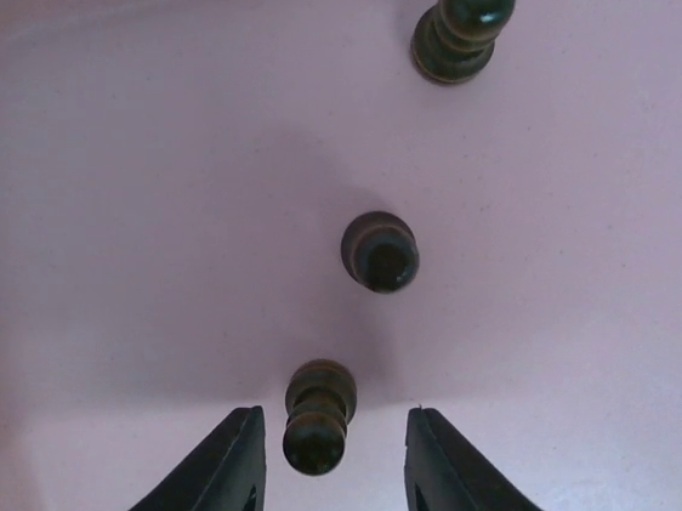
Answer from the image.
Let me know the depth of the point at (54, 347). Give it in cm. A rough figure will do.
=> Estimated at 11 cm.
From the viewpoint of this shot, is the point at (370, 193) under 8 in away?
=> yes
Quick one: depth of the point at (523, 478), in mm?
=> Depth: 107 mm.
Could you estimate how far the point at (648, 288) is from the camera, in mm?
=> 103 mm or so.
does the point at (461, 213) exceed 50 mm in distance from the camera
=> yes
